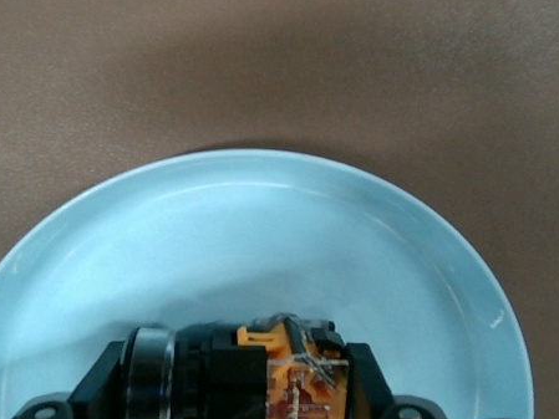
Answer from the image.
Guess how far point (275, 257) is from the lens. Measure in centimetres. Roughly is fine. 15 cm
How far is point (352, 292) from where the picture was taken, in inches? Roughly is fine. 6 in
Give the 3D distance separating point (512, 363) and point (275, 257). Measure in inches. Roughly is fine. 3 in
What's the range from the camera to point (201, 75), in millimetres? 149 mm
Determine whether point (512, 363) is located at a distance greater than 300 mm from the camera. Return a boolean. false
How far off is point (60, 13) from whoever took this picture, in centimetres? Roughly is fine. 14 cm
